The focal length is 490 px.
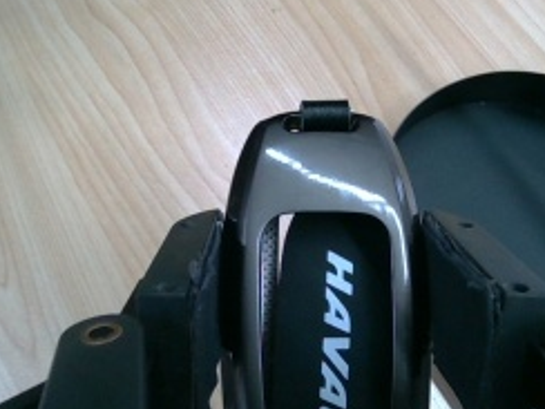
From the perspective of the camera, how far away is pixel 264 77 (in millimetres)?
289

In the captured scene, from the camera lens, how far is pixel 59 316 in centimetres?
23.9

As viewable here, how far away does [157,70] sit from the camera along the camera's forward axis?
11.45 inches

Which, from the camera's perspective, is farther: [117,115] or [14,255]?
[117,115]

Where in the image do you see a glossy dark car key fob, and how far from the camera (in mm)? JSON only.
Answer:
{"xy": [324, 287], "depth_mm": 89}

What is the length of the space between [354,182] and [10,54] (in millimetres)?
280

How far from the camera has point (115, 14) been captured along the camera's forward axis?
305 mm

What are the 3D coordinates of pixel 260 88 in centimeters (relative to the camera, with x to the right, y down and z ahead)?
(-0.7, -6.8, 28.6)

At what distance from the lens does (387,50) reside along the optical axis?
0.297 meters

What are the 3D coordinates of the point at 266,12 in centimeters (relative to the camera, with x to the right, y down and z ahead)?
(-0.3, -11.9, 30.6)

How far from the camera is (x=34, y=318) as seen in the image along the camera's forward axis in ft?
0.784

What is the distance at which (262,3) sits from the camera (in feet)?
1.012

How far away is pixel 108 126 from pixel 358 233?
22.2 cm

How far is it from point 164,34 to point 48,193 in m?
0.118

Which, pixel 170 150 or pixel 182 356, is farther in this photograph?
pixel 170 150

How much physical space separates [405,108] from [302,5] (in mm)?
94

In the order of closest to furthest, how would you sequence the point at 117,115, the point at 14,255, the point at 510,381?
1. the point at 510,381
2. the point at 14,255
3. the point at 117,115

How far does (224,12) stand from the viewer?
0.306 metres
